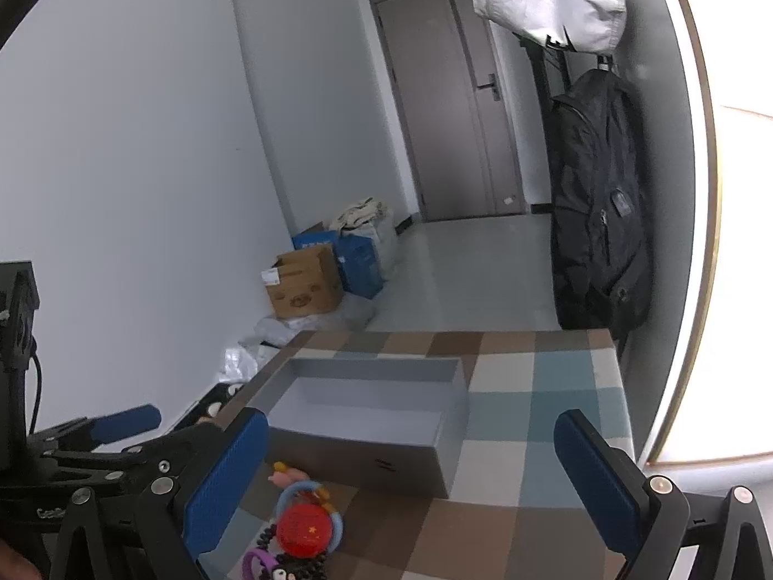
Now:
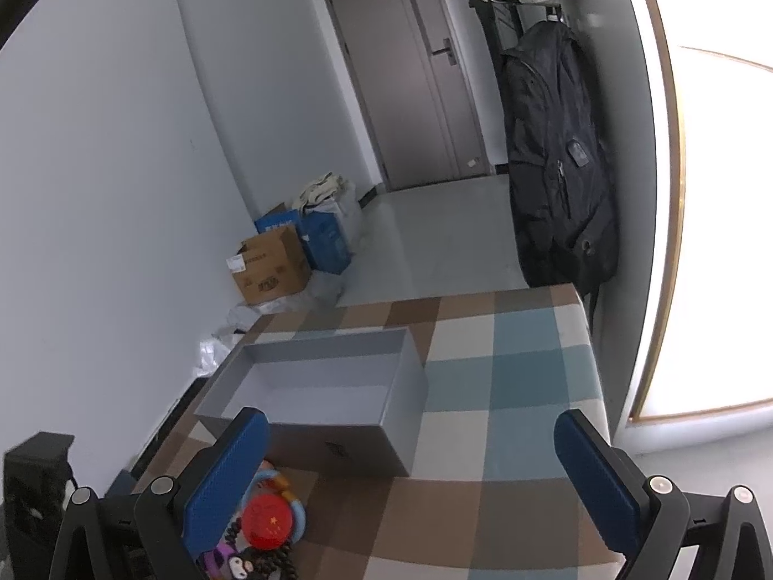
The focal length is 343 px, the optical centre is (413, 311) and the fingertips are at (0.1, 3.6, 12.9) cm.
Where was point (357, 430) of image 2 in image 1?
[411, 450]
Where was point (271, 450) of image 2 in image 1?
[313, 461]
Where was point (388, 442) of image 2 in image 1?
[438, 464]
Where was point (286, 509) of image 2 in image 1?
[326, 520]
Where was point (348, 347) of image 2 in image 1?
[395, 371]
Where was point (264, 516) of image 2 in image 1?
[303, 525]
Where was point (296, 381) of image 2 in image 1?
[339, 398]
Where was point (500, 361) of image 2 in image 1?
[538, 397]
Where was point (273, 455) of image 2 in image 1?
[312, 467]
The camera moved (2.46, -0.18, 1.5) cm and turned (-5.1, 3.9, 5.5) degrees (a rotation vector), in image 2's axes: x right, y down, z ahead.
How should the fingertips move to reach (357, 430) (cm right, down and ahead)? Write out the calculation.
In image 1: (411, 450)
Lens distortion: small
Without the rotation = (411, 450) rotated by (5.1, -3.9, -5.5) degrees = (400, 416)
Shift in x = 400 − 357 = 43 px
Pixels from centre = 400 − 413 = -13 px
Depth = (focal length × move right − pixels from centre × move ahead) / shift = (343 × 2.46 − (-13) × 1.5) / 43 = (843.78 − (-19.5)) / 43 = 863.28 / 43 = 20.1 cm
Right of the camera ≈ -3.4 cm
Down from the camera ≈ 7.4 cm
From the fingertips = (right, down, depth) − fingertips = (-3.4, 7.4, 20.1) − (0.1, 3.6, 12.9) = (-3.5, 3.8, 7.2) cm
If I closed now, would that point be between the fingertips? no
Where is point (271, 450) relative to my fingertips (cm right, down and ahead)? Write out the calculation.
In image 1: (313, 461)
Lens distortion: too large to triangulate
Estimated depth ≈ 23.4 cm
Right of the camera ≈ -11.0 cm
Down from the camera ≈ 10.7 cm
From the fingertips = (right, down, depth) − fingertips = (-11.0, 10.7, 23.4) − (0.1, 3.6, 12.9) = (-11.1, 7.1, 10.5) cm
If I closed now, would that point be between the fingertips? no
